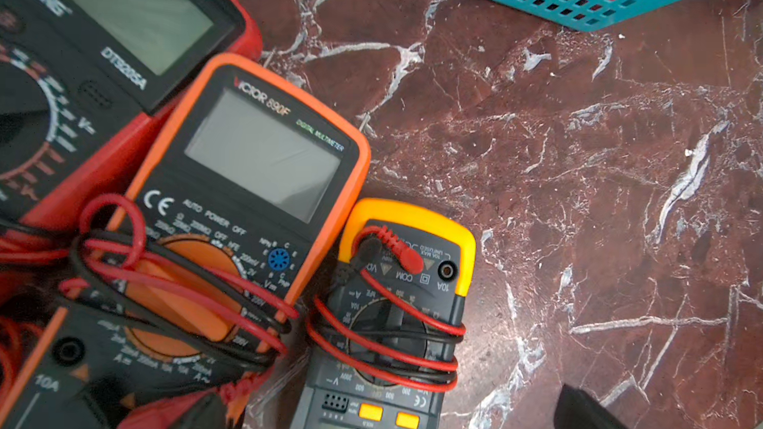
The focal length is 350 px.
aligned with the orange multimeter @ <230, 222> within 40 millimeters? -> No.
Give the distance from the end effector fingertips to the yellow multimeter @ <382, 356>. -> The yellow multimeter @ <382, 356> sits 56 millimeters from the gripper's fingertips.
Does the hand have to go higher or lower in its camera image to point at the red multimeter @ <35, 89>? -> Per the wrist feed, pointing the jaws at the red multimeter @ <35, 89> needs a move up.
Quick check: fingertips to the red multimeter @ <35, 89>, along the approach axis, how far? -> The red multimeter @ <35, 89> lies ahead of the gripper tips, along the gripper axis, by 79 millimeters.
